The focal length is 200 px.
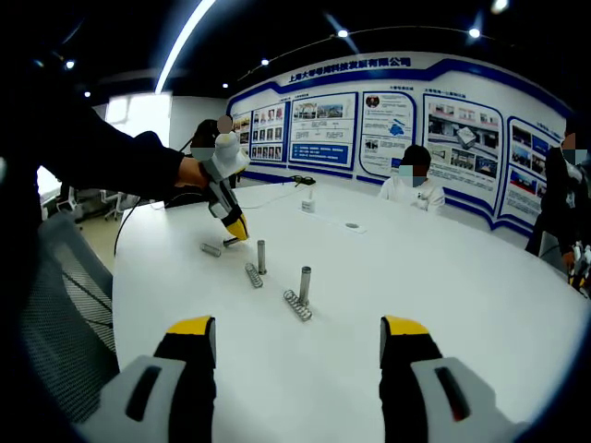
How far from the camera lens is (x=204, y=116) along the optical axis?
3.750m

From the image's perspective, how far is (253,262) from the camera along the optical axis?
342mm

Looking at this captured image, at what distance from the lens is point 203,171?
0.290 m

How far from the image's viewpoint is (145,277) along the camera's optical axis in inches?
9.95

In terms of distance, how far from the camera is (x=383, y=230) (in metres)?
0.543

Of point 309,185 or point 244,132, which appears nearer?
point 309,185

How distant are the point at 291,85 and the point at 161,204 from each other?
9.661ft

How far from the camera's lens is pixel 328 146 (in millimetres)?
2429

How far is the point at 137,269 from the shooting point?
0.268m

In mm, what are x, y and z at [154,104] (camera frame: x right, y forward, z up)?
(-3161, 2709, 2719)

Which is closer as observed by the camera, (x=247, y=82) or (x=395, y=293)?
(x=395, y=293)

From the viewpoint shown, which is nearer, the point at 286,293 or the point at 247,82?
the point at 286,293

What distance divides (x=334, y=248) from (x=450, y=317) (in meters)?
0.275

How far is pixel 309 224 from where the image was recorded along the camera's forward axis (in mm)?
543

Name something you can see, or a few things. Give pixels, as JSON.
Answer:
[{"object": "mesh chair", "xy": [65, 315]}]

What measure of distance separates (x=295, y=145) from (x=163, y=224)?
2.680m

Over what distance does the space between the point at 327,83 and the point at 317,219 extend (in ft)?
8.294

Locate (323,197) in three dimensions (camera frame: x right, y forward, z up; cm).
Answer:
(11.4, 88.3, 14.1)
